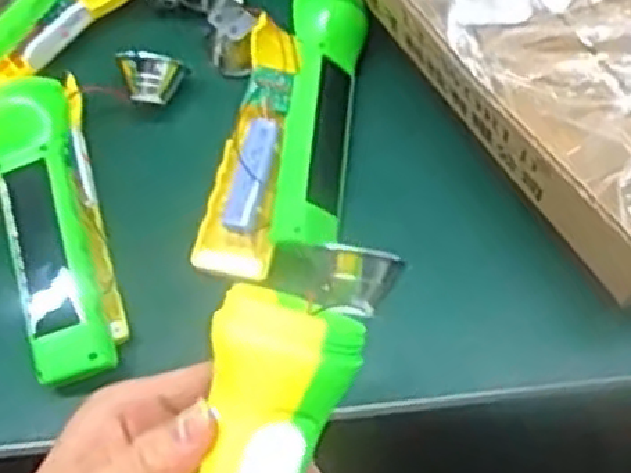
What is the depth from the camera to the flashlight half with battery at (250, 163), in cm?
53.7
